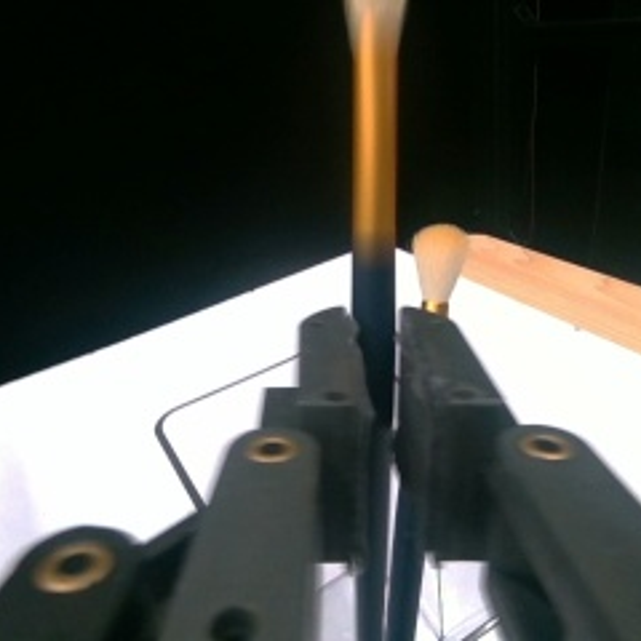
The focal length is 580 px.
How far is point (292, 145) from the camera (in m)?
1.114
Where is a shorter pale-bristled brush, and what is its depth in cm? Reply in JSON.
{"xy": [442, 265], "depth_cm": 14.4}
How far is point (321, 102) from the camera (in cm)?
111.8
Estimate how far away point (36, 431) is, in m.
0.333
